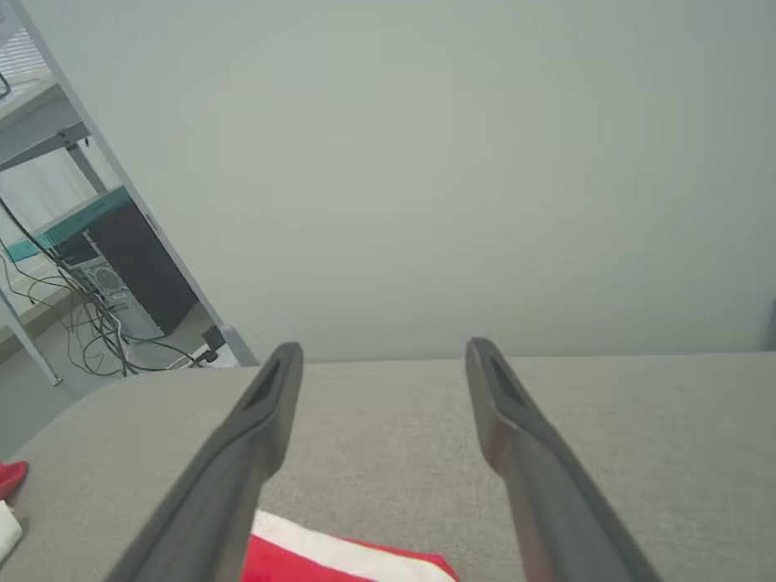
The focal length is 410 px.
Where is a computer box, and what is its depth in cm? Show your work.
Location: (116, 256)
Endpoints: (91, 222), (166, 335)
Size in pixels = √((166 - 91)² + (335 - 222)²) = 136 px
Actual size ≈ 44.3 cm
Depth = focal length · actual size / size in pixels = 410 · 44.3 / 136 = 133.6 cm
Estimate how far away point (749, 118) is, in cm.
39.3
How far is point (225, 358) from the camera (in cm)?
121.6
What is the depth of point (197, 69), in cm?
53.8
